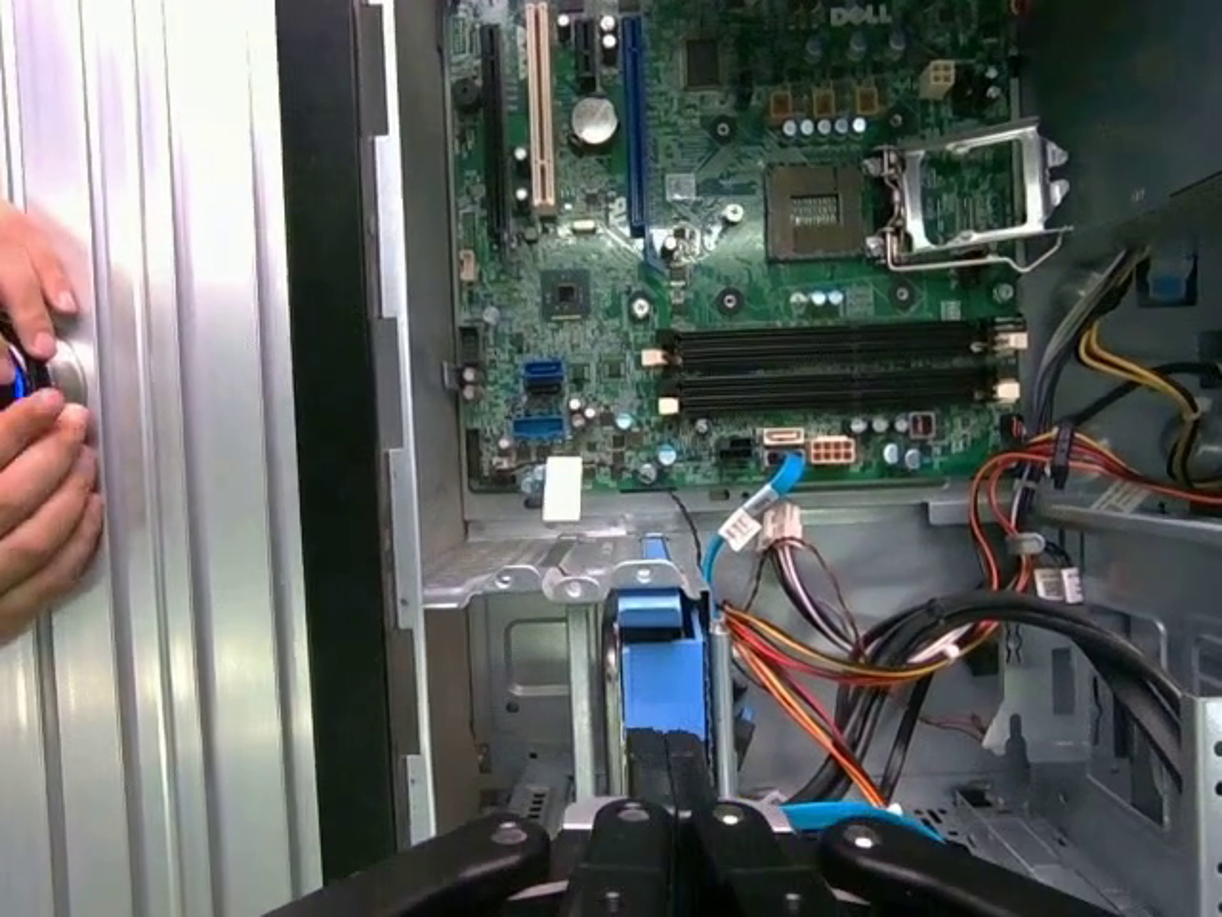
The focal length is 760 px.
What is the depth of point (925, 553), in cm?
34.3
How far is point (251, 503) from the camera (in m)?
0.36
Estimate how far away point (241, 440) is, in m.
0.36
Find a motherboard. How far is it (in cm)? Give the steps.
Position in the image: (694, 297)
Endpoints: (456, 248), (988, 235)
Apparent size = √((988 − 456)² + (248 − 235)²) = 532 px
Actual size ≈ 22.5 cm
Depth = focal length × actual size ÷ apparent size = 760 × 22.5 ÷ 532 = 32.1 cm
